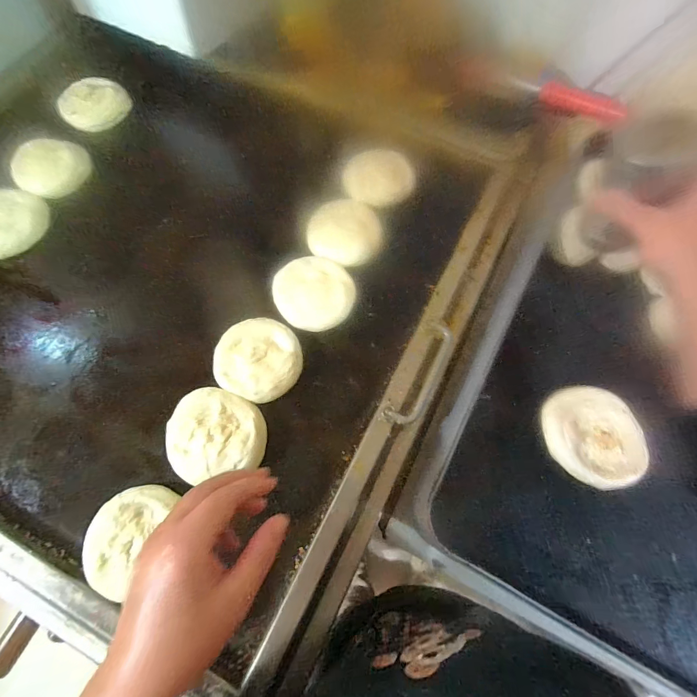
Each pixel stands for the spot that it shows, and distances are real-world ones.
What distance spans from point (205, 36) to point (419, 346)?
552mm

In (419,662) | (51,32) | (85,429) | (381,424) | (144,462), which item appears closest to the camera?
(419,662)

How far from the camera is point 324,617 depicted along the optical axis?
0.349 m

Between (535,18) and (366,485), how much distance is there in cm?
80.4

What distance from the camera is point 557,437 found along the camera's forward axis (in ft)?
1.279

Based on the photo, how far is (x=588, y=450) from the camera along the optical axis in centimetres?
38.7

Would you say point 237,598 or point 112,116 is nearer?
point 237,598

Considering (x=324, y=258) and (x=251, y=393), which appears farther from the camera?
(x=324, y=258)

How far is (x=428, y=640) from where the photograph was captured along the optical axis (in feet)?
0.965

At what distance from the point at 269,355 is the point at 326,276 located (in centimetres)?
12.4

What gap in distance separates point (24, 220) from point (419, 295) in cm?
53.1

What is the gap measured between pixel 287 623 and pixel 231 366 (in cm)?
25.9

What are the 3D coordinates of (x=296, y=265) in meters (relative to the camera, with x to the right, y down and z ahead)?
(-0.065, -0.104, 0.450)

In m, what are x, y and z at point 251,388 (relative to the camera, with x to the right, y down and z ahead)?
(-0.108, 0.045, 0.401)

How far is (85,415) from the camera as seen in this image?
0.454m

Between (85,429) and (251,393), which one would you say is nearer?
(251,393)

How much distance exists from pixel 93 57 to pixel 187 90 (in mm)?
285

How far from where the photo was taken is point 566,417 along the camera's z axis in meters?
0.391

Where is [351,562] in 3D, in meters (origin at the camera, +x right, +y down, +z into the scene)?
(0.003, 0.223, 0.374)

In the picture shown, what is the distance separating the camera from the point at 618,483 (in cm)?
36.8

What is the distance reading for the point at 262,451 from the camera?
0.389m

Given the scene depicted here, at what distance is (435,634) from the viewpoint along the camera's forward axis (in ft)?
0.986

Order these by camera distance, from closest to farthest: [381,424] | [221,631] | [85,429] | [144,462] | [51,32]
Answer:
[221,631], [381,424], [85,429], [144,462], [51,32]
